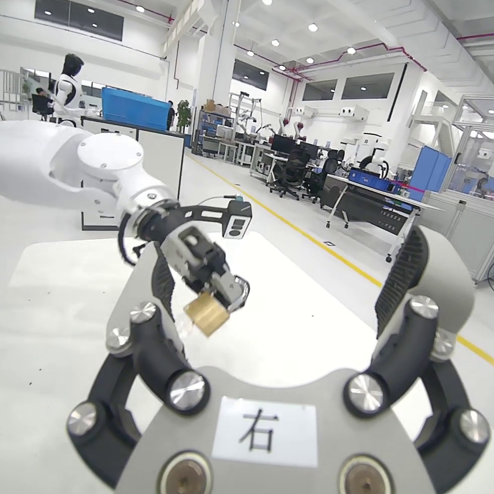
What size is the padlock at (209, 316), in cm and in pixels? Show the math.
Actual span ≈ 4.5 cm
Edge pixels: (193, 300), (220, 326)
Span in pixels = sqrt((220 - 193)^2 + (326 - 300)^2) = 37 px
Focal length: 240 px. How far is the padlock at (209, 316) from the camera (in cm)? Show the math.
Depth = focal length * actual span / span in pixels = 240 * 4.5 / 37 = 29.2 cm
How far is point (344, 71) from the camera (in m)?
6.061
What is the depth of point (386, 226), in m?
2.909
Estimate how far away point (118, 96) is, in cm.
162.3
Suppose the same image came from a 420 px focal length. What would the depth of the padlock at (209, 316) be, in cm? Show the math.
Depth = focal length * actual span / span in pixels = 420 * 4.5 / 37 = 51.1 cm
